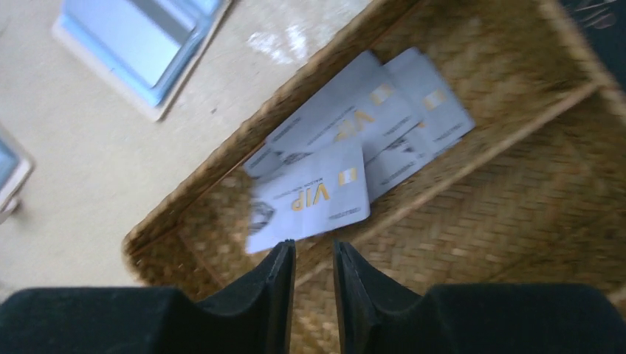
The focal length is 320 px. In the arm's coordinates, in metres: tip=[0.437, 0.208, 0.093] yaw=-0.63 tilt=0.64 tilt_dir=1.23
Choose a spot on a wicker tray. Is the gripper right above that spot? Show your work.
Wicker tray: pixel (507, 214)
Where the gripper would land: (327, 234)
Offset right in the picture ≈ 0.108 m
Offset up in the picture ≈ 0.008 m
Picture right, in the arm's axes = (cos(yaw), sin(yaw)) = (cos(-0.63), sin(-0.63)) = (0.808, -0.589)
Picture up, in the arm's axes = (-sin(yaw), cos(yaw)) = (0.589, 0.808)
Move = offset right × picture right + offset up × picture up = 0.108 × (0.808, -0.589) + 0.008 × (0.589, 0.808) = (0.092, -0.057) m
Goal = tip + move = (0.437, 0.208) + (0.092, -0.057) = (0.529, 0.151) m
Length of the move = √(0.092² + (-0.057)²) = 0.108 m
Lined up (within 0.02 m)? 0.108 ≥ 0.02, so no
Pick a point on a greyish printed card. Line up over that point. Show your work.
Greyish printed card: pixel (309, 198)
Where the gripper would land: (327, 234)
Offset right in the picture ≈ -0.014 m
Offset up in the picture ≈ 0.019 m
Picture right, in the arm's axes = (cos(yaw), sin(yaw)) = (cos(-0.63), sin(-0.63)) = (0.808, -0.589)
Picture up, in the arm's axes = (-sin(yaw), cos(yaw)) = (0.589, 0.808)
Move = offset right × picture right + offset up × picture up = -0.014 × (0.808, -0.589) + 0.019 × (0.589, 0.808) = (0.000, 0.024) m
Goal = tip + move = (0.437, 0.208) + (0.000, 0.024) = (0.437, 0.232) m
Length of the move = √(0.000² + 0.024²) = 0.024 m
Already lined up (within 0.02 m)? 0.024 ≥ 0.02, so no
